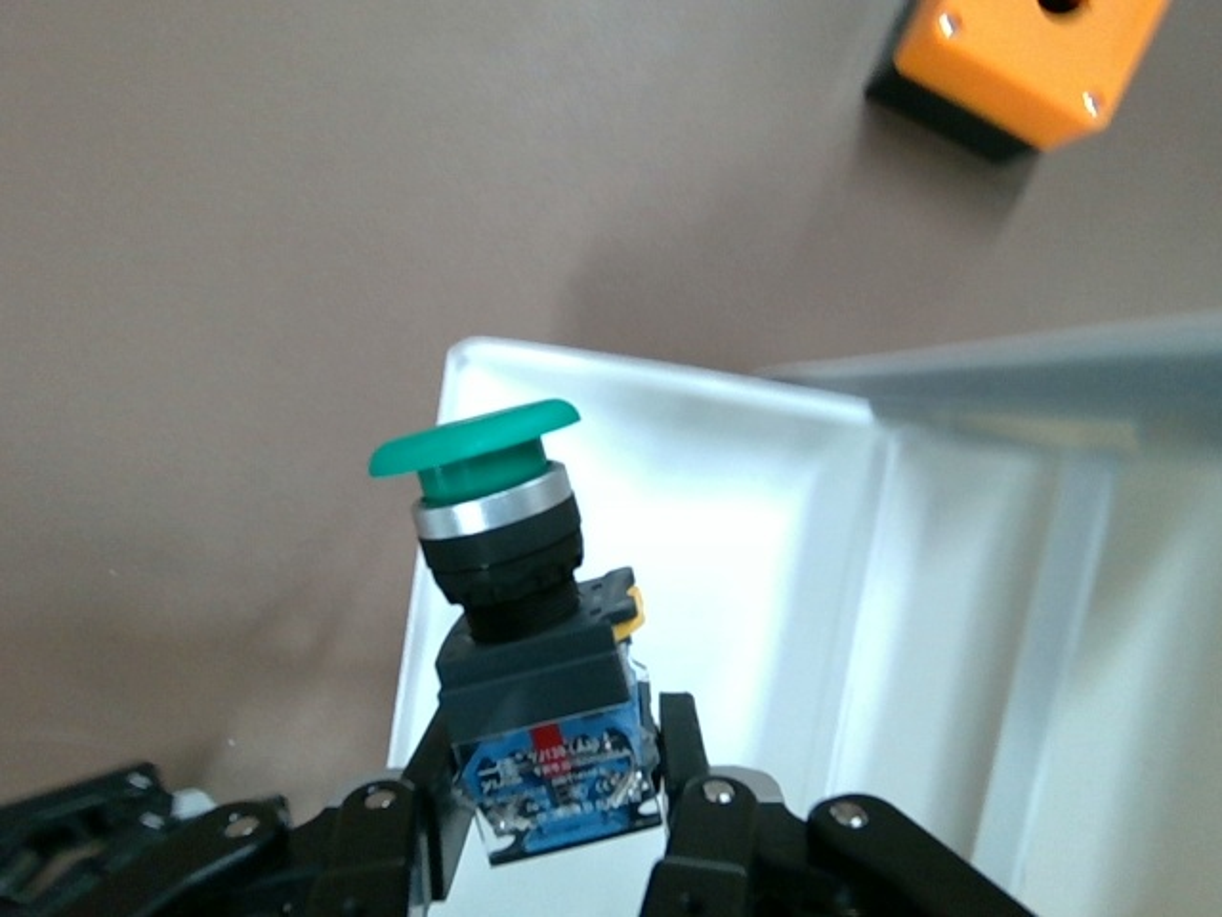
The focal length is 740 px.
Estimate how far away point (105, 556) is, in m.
0.333
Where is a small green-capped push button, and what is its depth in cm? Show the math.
Position in the image: (464, 459)
Opposite edges: (467, 419), (486, 493)
Size in pixels = √((486 − 467)² + (493 − 419)²) = 76 px
Actual size ≈ 1.3 cm
Depth = focal length × actual size ÷ size in pixels = 740 × 1.3 ÷ 76 = 12.7 cm
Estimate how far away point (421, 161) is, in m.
0.320
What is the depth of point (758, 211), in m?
0.333
